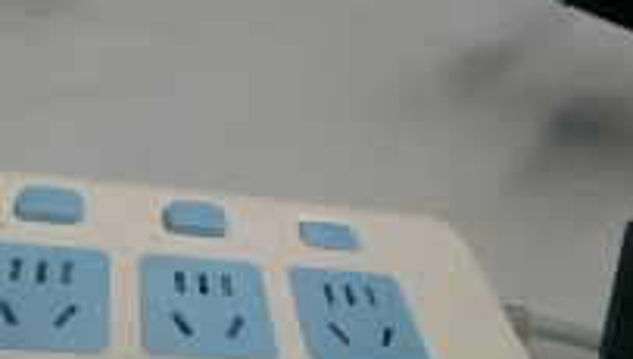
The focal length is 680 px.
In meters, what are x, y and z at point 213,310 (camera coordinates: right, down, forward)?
(-0.027, 0.034, 0.171)

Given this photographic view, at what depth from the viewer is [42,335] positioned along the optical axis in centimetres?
14.8

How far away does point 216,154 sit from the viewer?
27.7 cm

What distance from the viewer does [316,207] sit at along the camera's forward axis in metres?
0.222

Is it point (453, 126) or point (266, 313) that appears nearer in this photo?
point (266, 313)

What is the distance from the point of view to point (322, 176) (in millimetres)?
289

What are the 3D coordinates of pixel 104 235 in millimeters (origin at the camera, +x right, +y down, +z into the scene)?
(-59, 15, 180)

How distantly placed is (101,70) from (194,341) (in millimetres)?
181

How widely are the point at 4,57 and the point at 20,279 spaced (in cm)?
16.3

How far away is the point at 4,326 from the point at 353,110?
22.6 cm

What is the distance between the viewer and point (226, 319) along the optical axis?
170 millimetres

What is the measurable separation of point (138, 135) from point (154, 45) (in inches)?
3.18

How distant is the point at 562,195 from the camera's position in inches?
13.32

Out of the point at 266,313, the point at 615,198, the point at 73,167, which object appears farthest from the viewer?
the point at 615,198

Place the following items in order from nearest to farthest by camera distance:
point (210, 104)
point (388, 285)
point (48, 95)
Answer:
point (388, 285), point (48, 95), point (210, 104)

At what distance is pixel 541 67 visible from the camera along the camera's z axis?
466mm

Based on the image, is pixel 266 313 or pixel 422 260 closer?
pixel 266 313

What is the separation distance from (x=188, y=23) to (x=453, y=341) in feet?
0.795

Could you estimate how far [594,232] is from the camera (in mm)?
321

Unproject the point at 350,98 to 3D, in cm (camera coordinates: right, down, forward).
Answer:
(1.6, -4.1, 35.2)

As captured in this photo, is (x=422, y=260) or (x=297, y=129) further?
(x=297, y=129)

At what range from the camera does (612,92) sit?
465 millimetres

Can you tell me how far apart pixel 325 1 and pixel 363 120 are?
0.139m
